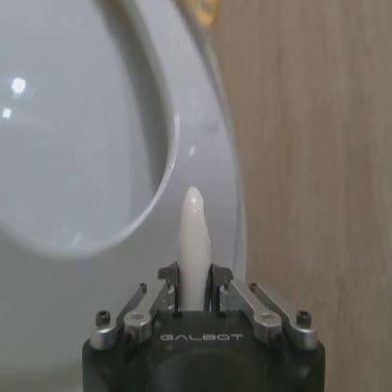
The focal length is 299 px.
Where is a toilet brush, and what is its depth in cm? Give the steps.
Pixel: (193, 239)
Edge pixels: (179, 248), (210, 248)
Size in the image = 210 − 179 = 31 px
True size ≈ 2.0 cm
Distance = focal length × true size / size in the image = 299 × 2.0 / 31 = 19.3 cm
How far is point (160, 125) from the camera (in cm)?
33.4
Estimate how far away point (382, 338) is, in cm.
48.6
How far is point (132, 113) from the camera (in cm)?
34.9
